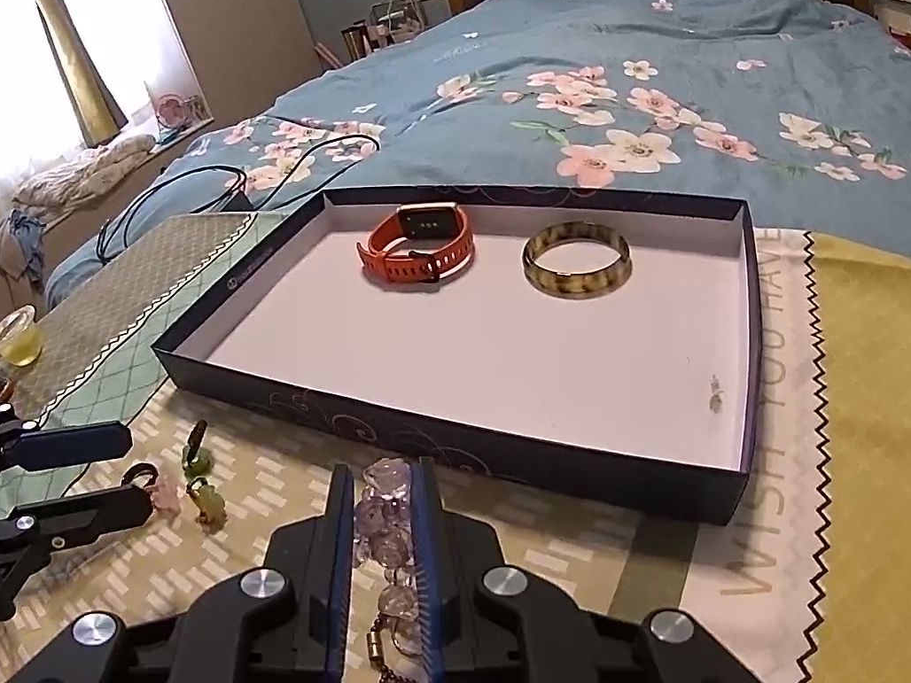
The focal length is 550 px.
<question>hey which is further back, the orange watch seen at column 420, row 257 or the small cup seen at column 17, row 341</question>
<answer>The small cup, by depth.</answer>
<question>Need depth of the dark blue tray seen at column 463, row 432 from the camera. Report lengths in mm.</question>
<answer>The dark blue tray seen at column 463, row 432 sits about 193 millimetres away.</answer>
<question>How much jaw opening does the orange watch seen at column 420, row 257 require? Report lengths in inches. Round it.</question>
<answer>3 inches or so.</answer>
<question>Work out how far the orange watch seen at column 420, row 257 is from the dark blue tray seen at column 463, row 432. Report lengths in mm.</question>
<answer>Best guess: 141 millimetres.</answer>
